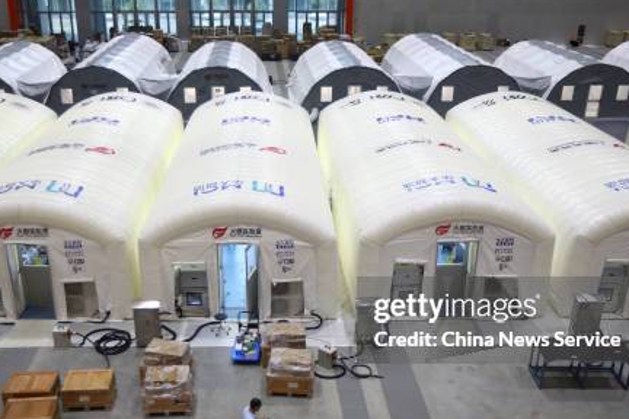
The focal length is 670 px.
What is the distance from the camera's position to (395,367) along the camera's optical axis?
40.5ft

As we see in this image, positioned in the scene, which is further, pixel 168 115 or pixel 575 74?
pixel 575 74

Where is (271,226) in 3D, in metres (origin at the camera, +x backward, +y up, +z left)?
(-12.77, -0.32, 0.82)

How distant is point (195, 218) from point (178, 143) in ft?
23.9

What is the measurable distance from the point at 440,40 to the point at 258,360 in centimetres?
2512

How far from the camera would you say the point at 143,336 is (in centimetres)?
1246

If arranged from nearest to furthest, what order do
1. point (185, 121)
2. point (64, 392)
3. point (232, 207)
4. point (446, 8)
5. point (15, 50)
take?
point (64, 392), point (232, 207), point (185, 121), point (15, 50), point (446, 8)

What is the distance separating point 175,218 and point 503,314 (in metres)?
6.86

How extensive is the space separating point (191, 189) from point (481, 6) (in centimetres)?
3440

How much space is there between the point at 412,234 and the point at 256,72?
1609 cm

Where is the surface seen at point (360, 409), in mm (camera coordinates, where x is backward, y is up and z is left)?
(-11145, -3305, -752)

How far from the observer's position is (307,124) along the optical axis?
65.2ft

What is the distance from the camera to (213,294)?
13356 mm

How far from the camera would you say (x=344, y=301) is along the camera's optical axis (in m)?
14.2

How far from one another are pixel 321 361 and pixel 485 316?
12.6ft

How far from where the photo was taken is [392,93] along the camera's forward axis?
21.0 m

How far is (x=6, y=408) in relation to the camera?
10.3 metres

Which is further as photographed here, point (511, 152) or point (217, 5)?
point (217, 5)

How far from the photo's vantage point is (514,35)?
1729 inches

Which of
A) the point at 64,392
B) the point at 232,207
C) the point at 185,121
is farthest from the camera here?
the point at 185,121

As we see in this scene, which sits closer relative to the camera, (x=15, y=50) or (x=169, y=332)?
(x=169, y=332)

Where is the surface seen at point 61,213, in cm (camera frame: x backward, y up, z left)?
(-1244, -7, 475)

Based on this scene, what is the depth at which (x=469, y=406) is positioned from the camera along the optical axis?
1135 centimetres
